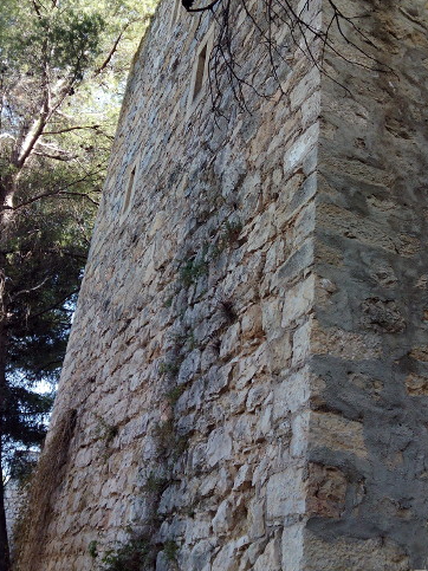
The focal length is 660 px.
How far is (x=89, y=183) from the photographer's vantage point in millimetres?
9755

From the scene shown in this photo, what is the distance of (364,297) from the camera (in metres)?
2.43

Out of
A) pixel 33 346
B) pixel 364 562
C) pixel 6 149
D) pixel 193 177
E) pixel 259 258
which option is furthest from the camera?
pixel 33 346

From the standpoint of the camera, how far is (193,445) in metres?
3.07

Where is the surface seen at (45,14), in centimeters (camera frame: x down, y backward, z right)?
(-400, -968, -248)

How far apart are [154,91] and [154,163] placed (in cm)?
119

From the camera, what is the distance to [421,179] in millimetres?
2776

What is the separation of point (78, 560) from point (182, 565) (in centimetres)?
172

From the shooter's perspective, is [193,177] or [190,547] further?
[193,177]

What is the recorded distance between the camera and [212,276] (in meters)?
3.38

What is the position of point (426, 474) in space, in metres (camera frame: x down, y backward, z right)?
(0.65, -2.24, 0.73)

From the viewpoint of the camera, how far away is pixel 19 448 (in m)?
12.3

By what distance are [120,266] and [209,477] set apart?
3076 millimetres

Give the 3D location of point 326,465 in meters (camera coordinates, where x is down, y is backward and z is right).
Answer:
(0.58, -2.13, 0.37)

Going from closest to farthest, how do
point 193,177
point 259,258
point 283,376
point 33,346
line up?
1. point 283,376
2. point 259,258
3. point 193,177
4. point 33,346

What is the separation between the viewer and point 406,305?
250 centimetres

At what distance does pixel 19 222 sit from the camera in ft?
30.7

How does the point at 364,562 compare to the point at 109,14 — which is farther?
the point at 109,14

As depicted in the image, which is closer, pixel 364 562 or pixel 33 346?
pixel 364 562

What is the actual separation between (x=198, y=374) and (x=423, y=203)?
4.40ft

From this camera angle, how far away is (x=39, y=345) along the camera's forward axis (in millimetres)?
11831

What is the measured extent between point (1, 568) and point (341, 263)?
1096 cm

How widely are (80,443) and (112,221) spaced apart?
2.33 metres
